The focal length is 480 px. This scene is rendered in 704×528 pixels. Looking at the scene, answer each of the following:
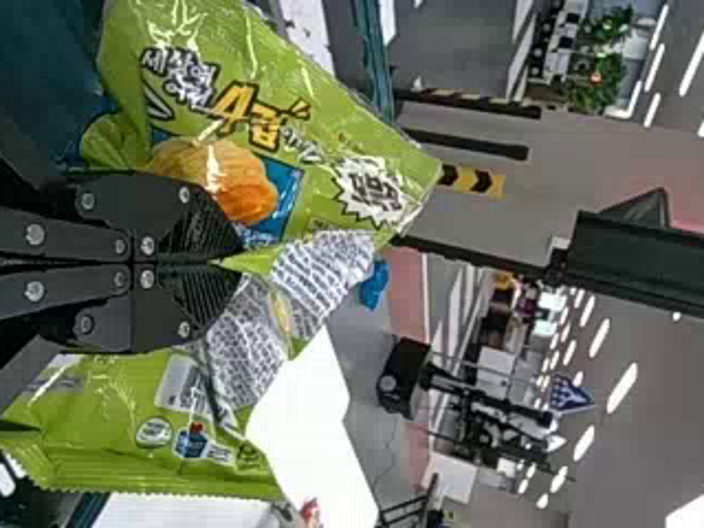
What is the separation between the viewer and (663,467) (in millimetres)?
4256

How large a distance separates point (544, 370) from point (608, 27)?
799.0 centimetres

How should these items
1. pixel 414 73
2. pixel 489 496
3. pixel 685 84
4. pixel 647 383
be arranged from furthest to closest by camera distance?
pixel 489 496, pixel 685 84, pixel 647 383, pixel 414 73

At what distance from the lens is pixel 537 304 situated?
501.34 inches

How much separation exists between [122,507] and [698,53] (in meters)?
9.034

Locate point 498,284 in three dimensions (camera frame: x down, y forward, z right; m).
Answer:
(0.490, 11.039, 3.461)

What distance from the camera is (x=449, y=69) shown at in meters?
3.832

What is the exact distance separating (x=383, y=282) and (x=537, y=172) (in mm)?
1295

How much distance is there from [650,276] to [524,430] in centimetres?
255.9

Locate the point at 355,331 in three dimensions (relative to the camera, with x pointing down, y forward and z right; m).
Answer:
(0.469, 3.360, 0.029)

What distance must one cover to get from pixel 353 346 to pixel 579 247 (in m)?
1.984

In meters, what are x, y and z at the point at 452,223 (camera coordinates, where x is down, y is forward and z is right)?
(-0.246, 2.826, 0.603)

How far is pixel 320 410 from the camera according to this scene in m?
0.961

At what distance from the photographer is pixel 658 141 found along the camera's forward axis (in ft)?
8.339

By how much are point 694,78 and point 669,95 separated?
136.2 centimetres

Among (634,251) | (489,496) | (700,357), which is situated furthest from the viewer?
(489,496)

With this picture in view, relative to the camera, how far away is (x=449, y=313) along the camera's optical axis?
6867 millimetres

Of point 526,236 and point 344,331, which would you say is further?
point 344,331

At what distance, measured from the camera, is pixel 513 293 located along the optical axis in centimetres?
1109.0

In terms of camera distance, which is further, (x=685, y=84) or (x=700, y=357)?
(x=685, y=84)

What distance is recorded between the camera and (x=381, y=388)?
4.175m

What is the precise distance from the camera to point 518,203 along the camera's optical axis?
2.496 meters
